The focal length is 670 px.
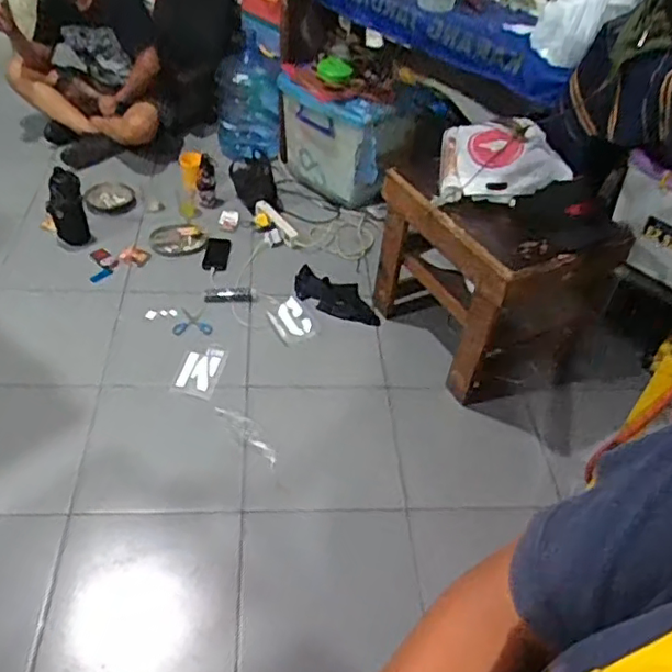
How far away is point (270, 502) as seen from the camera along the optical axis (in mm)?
1659

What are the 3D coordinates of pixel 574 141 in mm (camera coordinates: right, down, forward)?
(587, -479, 1655)

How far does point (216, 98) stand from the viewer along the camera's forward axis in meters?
2.674

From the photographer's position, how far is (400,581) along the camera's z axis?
146.9 cm

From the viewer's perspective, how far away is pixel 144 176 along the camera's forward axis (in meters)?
2.478

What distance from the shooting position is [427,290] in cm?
199.9

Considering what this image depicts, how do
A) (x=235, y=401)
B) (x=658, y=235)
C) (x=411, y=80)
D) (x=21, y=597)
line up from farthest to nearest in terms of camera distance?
(x=411, y=80), (x=235, y=401), (x=658, y=235), (x=21, y=597)

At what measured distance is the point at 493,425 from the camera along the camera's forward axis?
1.794 metres

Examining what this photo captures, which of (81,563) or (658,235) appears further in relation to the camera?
(658,235)

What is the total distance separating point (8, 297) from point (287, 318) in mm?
801

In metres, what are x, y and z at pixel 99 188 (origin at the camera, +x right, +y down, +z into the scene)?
(-0.850, -0.531, 2.417)

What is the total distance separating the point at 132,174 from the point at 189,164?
0.219 m

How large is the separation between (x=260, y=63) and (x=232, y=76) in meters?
0.125

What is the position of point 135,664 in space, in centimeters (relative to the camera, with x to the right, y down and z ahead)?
(-39.9, 65.4, 133.9)

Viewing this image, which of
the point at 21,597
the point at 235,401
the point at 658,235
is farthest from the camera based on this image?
the point at 235,401

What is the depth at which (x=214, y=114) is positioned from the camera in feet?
8.769

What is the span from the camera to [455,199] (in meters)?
1.698

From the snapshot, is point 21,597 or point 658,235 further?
point 658,235

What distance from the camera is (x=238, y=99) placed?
271.7cm

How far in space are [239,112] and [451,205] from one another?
1322mm

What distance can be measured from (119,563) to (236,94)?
192.4cm

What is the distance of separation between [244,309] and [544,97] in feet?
3.374

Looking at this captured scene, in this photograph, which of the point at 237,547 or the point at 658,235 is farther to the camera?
the point at 658,235
